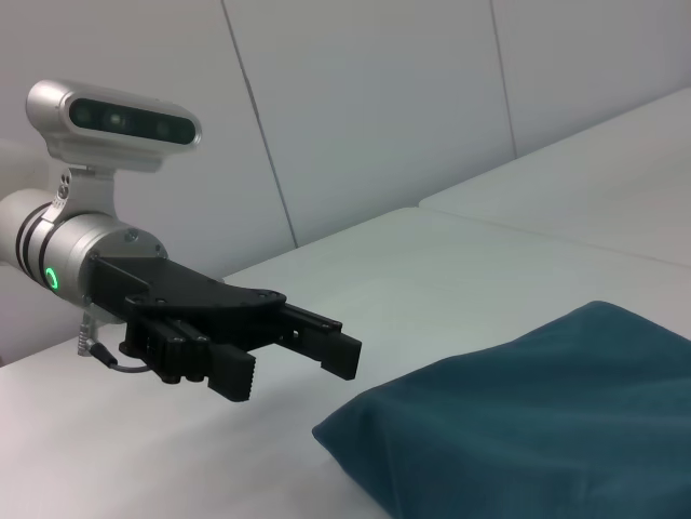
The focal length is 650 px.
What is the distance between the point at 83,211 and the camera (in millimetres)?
425

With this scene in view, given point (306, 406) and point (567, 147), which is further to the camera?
point (567, 147)

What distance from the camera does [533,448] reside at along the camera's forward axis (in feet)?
1.264

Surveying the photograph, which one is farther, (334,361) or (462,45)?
(462,45)

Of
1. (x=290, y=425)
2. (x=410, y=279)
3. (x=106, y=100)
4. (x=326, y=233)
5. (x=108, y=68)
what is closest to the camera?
(x=106, y=100)

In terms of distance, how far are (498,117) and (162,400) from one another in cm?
70.2

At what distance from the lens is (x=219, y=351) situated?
0.316 m

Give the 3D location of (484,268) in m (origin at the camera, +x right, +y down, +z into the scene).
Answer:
(0.135, 0.007, 0.664)

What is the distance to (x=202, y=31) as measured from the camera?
0.821m

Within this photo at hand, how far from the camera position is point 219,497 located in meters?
0.430

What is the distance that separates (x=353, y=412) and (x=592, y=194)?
471 mm

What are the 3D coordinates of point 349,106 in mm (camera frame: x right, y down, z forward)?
(-3, -221, 932)

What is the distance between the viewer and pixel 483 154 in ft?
3.441

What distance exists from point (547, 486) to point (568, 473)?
0.015 m

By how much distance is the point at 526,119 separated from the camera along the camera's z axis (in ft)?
3.488

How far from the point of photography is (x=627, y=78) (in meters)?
1.121

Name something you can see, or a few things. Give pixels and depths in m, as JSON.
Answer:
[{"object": "shirt", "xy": [540, 423], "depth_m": 0.405}]

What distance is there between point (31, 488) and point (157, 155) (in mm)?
281
